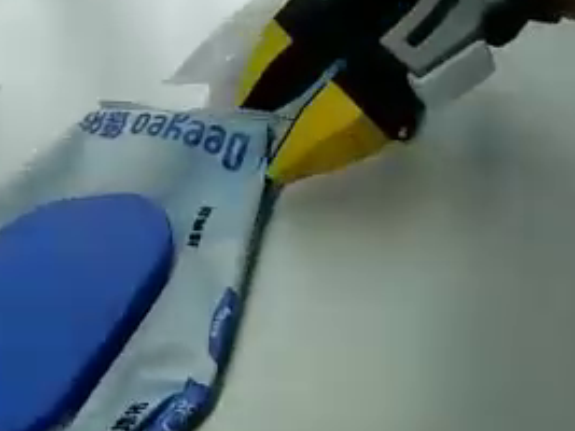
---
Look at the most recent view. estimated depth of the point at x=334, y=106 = 16 centimeters
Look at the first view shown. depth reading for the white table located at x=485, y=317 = 15 centimeters
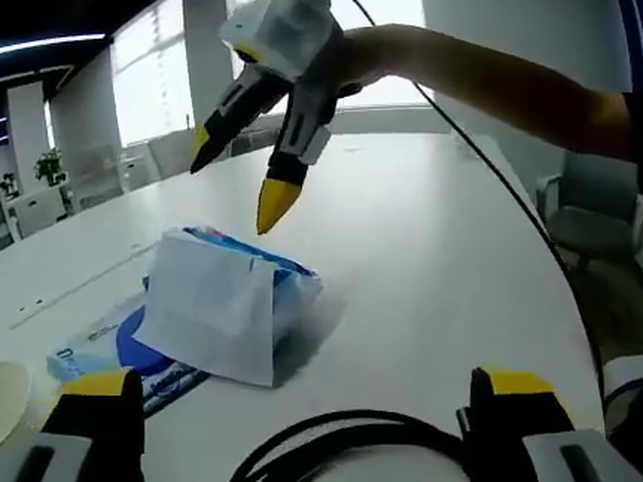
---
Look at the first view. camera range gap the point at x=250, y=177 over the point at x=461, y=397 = 5 centimeters
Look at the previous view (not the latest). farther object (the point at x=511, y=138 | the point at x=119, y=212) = the point at x=511, y=138
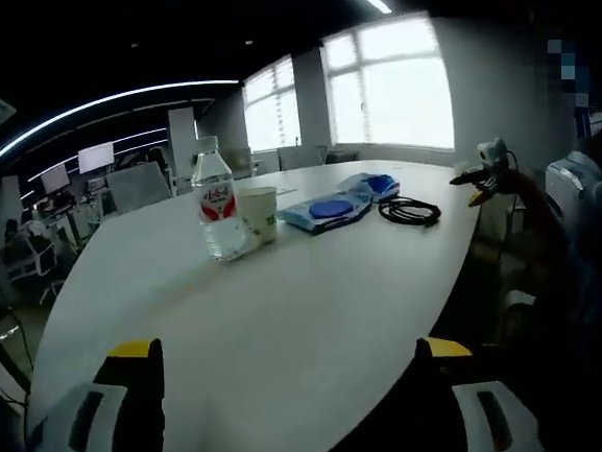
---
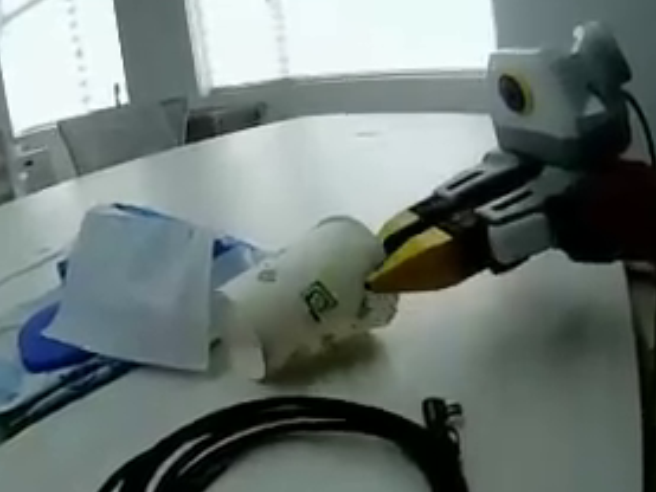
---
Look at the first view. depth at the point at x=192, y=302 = 15 centimeters
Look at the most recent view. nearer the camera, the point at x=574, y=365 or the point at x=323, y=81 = the point at x=574, y=365
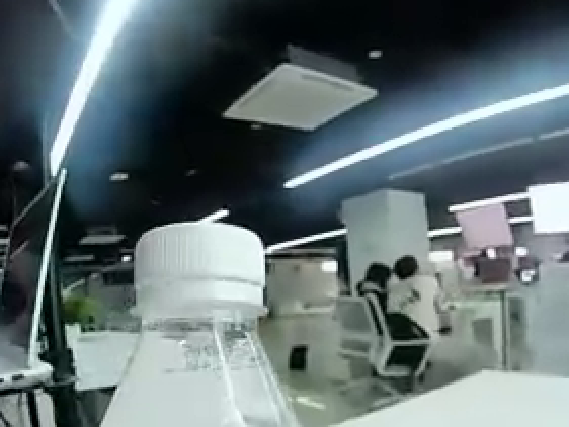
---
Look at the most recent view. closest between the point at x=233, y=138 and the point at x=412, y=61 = the point at x=412, y=61
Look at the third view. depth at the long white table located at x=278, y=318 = 19 centimeters
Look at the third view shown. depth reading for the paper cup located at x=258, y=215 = 33 centimeters
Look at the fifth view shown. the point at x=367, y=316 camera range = 302 centimeters
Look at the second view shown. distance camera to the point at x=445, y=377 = 19 centimeters
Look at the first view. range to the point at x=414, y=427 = 13 centimeters
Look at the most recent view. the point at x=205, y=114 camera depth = 385 centimeters
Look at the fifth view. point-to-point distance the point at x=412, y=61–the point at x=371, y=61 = 34 centimeters
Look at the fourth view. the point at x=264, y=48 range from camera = 269 centimeters
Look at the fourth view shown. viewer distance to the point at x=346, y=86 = 248 centimeters
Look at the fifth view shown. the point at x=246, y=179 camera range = 521 centimeters
